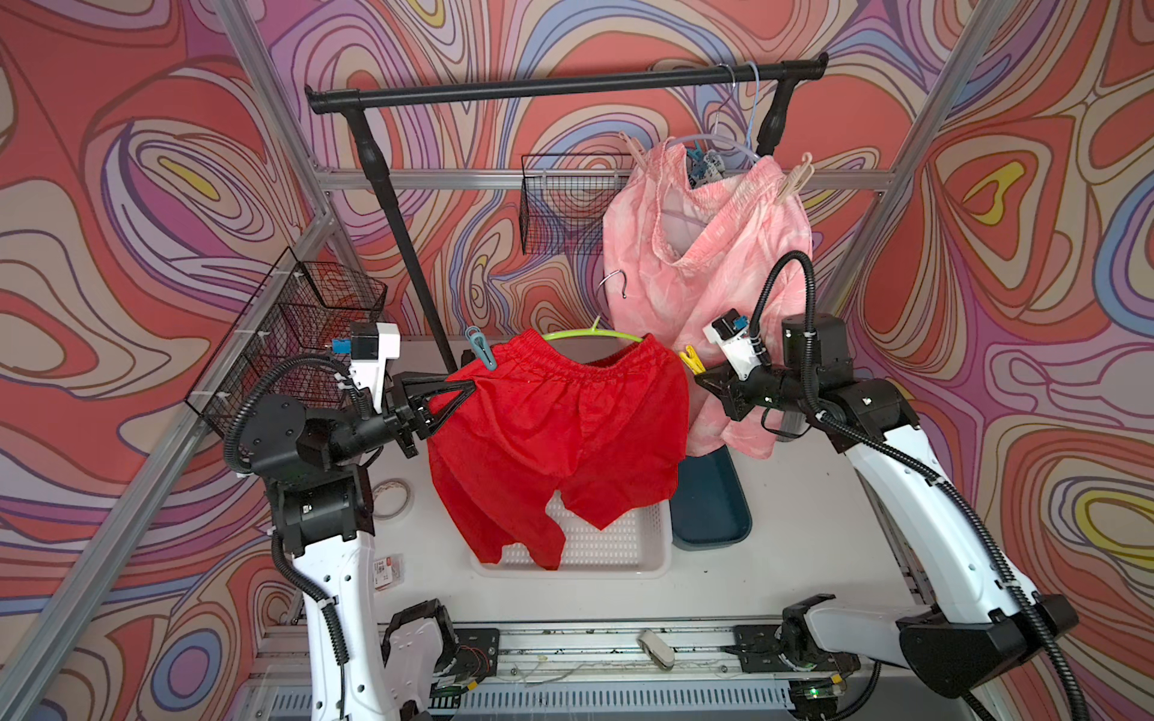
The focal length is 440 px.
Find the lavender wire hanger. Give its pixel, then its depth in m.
(734, 69), 0.571 m
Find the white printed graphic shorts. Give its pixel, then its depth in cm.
(709, 168), 75.7 cm
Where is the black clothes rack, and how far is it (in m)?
(784, 74), 0.584 m
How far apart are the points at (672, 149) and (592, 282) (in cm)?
46.2
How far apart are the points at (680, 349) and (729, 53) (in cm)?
53.9
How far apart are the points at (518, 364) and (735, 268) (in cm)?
32.3
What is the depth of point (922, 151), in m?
0.858
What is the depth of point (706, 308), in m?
0.644
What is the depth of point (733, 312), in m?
0.596
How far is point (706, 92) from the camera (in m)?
0.821
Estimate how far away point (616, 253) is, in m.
0.808
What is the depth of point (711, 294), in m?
0.628
